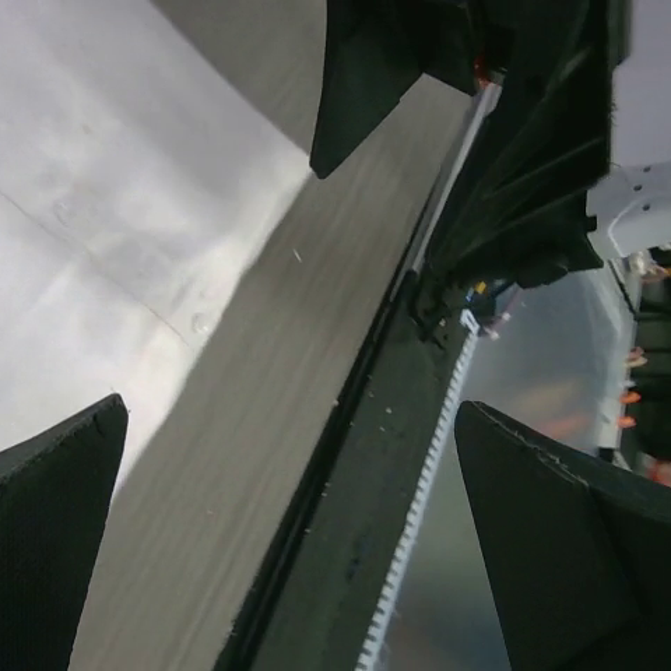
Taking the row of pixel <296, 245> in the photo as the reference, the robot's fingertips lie below it.
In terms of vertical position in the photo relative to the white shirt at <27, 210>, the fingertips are further down.
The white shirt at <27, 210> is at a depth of 260 millimeters.
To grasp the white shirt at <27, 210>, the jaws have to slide left.
